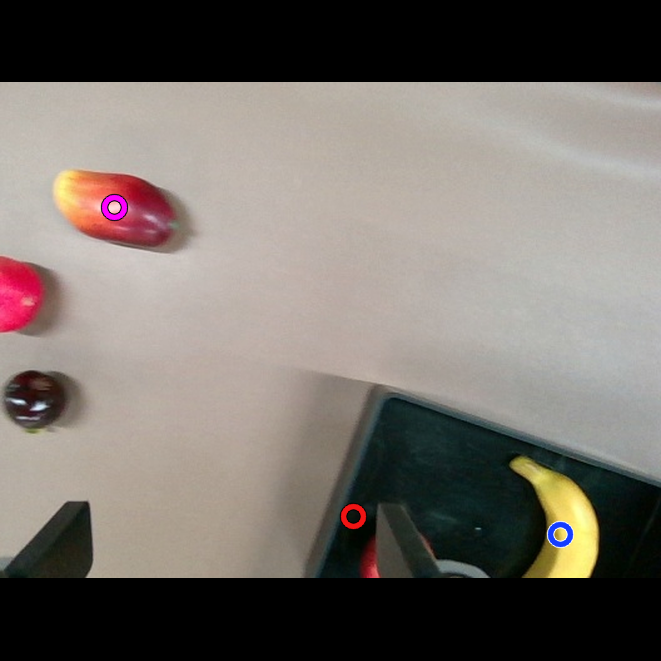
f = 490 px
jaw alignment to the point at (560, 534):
right 0.287 m, then down 0.140 m
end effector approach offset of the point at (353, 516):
0.330 m
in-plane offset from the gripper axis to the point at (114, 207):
left 0.127 m, then up 0.163 m
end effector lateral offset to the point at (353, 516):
right 0.103 m
